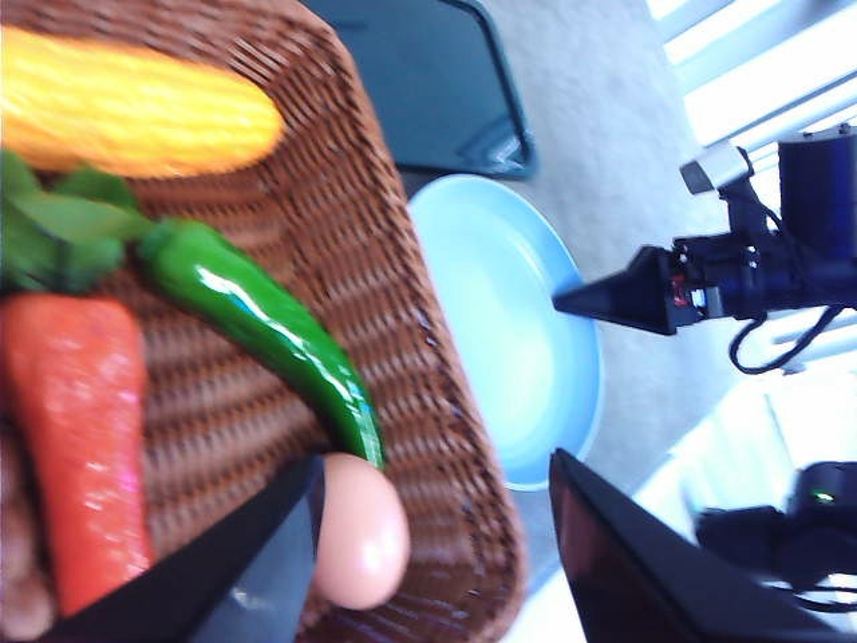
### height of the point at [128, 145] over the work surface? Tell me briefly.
Its height is 4.0 cm.

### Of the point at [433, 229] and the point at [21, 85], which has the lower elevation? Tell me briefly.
The point at [433, 229] is lower.

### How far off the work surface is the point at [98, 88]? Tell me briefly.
Its height is 5.2 cm.

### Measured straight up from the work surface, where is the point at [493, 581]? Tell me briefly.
It's 4.8 cm up.

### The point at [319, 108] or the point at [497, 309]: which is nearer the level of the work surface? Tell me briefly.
The point at [497, 309] is lower.

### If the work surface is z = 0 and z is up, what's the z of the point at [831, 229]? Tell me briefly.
Its height is 19.0 cm.

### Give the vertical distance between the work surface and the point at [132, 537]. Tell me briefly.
It's 3.2 cm up.

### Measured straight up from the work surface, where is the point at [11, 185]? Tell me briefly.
Its height is 5.9 cm.

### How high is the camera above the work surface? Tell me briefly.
It's 23.7 cm up.

